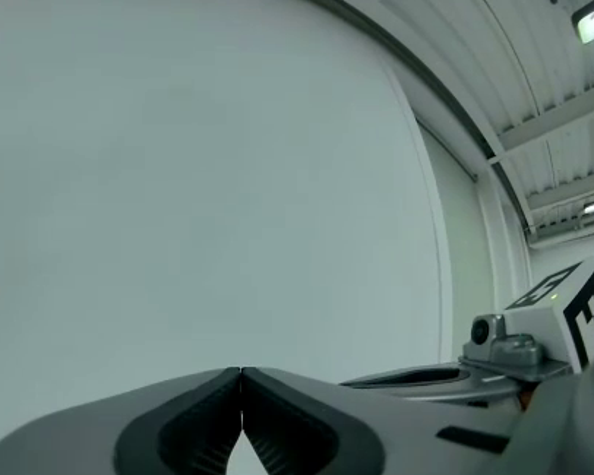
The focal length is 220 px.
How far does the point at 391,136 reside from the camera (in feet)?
2.290

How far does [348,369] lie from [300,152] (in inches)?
16.48

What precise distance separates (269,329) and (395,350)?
322mm

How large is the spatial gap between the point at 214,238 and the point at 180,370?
0.185 metres

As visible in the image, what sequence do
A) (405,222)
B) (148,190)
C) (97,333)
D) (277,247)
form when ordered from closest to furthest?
(97,333) → (148,190) → (277,247) → (405,222)

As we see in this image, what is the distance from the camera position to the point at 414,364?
48.6 cm

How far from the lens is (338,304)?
0.387 meters

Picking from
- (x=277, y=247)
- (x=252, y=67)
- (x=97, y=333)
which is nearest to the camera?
(x=97, y=333)

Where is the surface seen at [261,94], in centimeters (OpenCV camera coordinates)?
(-6.2, -30.8, 43.3)

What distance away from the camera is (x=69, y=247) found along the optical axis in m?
0.181

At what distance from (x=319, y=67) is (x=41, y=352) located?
35.14 inches

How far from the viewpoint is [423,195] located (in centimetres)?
70.7

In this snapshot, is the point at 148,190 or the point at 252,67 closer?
the point at 148,190

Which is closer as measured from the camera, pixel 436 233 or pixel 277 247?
pixel 277 247

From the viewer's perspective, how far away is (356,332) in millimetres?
396

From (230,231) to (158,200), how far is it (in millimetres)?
111

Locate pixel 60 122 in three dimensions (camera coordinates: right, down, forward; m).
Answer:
(-0.345, -0.199, 0.202)

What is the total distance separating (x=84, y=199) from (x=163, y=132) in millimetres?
161

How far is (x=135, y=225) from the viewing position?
0.237 meters

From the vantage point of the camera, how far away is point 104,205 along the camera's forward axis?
219 mm

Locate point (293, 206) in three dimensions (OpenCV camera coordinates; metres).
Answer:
(-0.006, -0.053, 0.387)

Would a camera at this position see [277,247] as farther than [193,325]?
Yes

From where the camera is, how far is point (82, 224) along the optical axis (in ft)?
0.648
